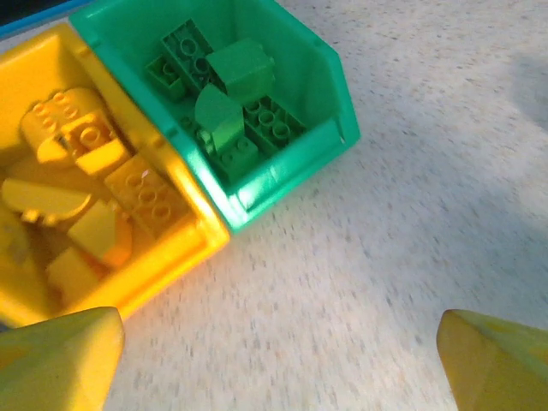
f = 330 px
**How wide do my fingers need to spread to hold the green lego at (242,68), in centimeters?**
4.4 centimeters.

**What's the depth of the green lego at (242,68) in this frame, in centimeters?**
23.5 centimeters.

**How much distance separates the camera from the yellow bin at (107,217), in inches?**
8.7 inches.

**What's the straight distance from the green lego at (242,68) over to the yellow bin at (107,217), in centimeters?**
13.8 centimeters.

